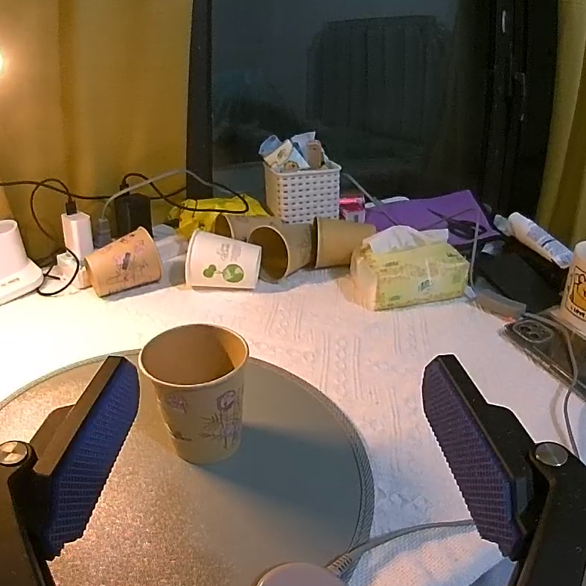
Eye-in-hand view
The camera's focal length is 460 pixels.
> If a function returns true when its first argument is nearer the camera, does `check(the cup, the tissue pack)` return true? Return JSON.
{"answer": "yes"}
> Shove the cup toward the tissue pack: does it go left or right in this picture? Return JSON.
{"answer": "right"}
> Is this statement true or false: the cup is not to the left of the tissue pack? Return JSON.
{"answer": "false"}
